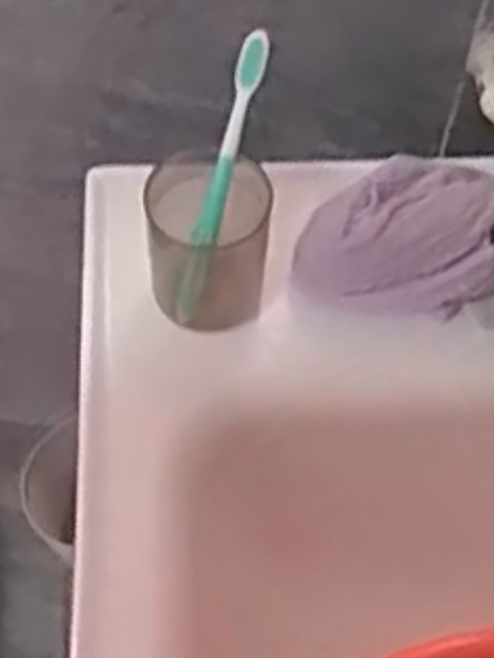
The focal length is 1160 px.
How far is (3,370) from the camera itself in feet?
5.208

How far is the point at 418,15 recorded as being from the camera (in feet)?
3.197

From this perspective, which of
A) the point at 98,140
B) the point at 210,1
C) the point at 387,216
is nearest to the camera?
the point at 387,216

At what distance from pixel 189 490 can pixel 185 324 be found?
0.352 ft

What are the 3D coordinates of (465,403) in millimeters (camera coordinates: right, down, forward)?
(136, 47, 745)

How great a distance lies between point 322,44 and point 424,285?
1.180 ft

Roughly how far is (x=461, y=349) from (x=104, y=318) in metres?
0.229

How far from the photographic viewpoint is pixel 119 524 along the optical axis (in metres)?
0.727

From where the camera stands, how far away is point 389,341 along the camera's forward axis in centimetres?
75.1

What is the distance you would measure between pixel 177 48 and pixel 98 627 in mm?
517

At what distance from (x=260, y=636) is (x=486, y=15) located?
20.93 inches

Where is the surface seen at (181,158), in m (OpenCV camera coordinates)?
(-0.041, -0.107, 0.726)

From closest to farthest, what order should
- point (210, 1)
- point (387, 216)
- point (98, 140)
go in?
point (387, 216), point (210, 1), point (98, 140)

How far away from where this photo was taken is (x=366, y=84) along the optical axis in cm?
105.0

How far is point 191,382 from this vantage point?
2.461ft

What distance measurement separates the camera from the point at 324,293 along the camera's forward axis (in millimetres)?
743

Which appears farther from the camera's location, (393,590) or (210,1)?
(210,1)

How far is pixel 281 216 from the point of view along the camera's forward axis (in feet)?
2.800

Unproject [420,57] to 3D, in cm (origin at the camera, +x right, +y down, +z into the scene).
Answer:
(14.8, -23.5, 101.7)

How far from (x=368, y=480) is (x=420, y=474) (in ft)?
0.106

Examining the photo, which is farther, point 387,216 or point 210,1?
point 210,1

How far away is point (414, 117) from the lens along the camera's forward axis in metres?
1.075

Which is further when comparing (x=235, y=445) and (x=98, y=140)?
(x=98, y=140)
